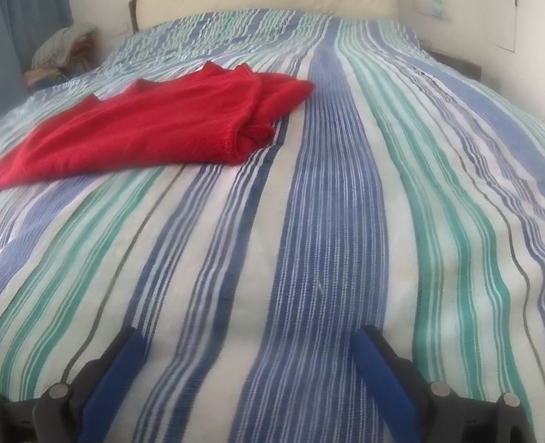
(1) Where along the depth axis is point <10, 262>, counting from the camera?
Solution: The camera is 121 millimeters from point <10, 262>.
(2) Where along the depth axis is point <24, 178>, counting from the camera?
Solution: The camera is 207 millimeters from point <24, 178>.
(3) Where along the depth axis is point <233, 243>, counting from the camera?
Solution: The camera is 123 millimeters from point <233, 243>.
